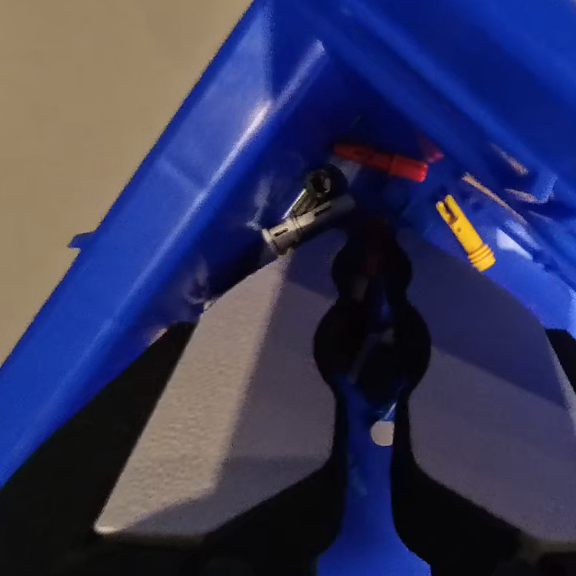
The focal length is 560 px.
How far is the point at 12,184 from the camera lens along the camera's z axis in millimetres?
170

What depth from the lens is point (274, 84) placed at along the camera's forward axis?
9.6 cm

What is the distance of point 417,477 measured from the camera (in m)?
0.070

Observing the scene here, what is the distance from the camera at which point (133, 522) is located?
69 millimetres

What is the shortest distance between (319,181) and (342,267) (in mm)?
37

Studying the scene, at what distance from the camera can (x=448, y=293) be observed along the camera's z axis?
101mm

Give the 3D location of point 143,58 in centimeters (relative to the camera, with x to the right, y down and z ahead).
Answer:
(-3.6, -6.0, 15.3)

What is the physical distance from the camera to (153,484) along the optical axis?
0.240 ft

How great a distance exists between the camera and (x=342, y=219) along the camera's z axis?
0.146 meters

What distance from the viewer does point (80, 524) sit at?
0.228 feet

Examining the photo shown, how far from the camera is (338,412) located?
80mm

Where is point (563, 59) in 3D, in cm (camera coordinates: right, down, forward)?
(2.8, -2.3, 5.2)

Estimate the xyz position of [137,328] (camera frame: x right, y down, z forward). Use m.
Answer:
(-0.028, 0.008, 0.119)

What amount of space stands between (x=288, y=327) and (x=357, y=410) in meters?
0.068
